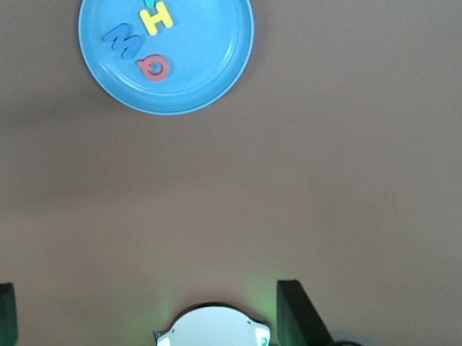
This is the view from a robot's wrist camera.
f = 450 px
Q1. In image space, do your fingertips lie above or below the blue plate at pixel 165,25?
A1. The fingertips appear below the blue plate at pixel 165,25 in the picture.

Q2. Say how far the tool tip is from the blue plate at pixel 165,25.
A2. 0.39 metres in a straight line.

